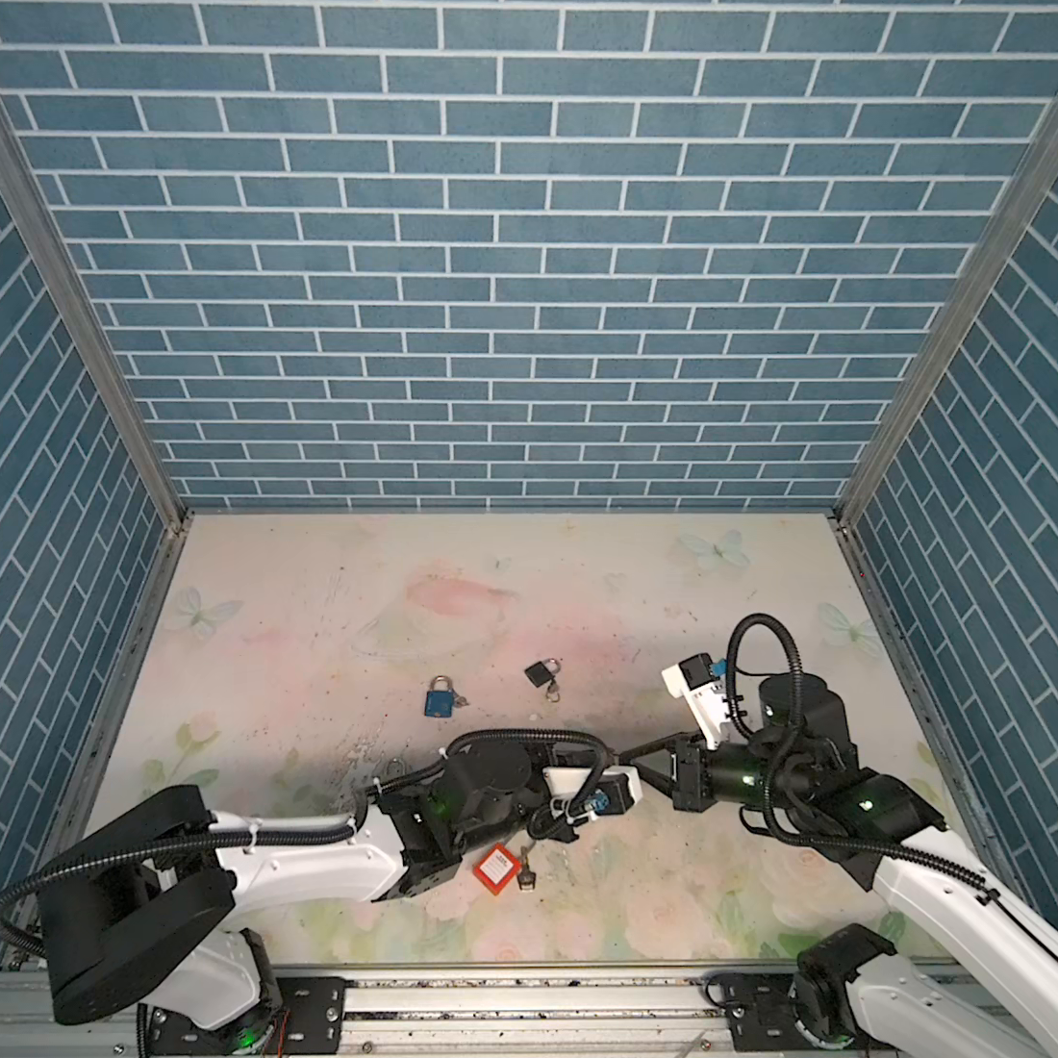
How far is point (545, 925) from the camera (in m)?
0.82
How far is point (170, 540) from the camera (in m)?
1.26
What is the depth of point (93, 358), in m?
1.00
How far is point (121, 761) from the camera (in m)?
0.95
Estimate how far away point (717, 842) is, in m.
0.88
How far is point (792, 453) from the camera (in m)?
1.19
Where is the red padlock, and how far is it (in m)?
(497, 869), 0.839 m
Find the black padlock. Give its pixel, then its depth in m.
(540, 673), 1.026 m
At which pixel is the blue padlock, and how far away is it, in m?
(439, 700), 0.993 m
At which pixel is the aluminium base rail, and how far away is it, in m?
(687, 1053), 0.732 m
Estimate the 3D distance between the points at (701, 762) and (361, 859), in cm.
32.6
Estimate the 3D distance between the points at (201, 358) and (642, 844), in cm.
90.6
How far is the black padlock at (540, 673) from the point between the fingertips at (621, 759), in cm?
28.3
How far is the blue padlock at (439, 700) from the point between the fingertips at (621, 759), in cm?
31.7
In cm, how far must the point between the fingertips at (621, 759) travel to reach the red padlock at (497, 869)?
21.6
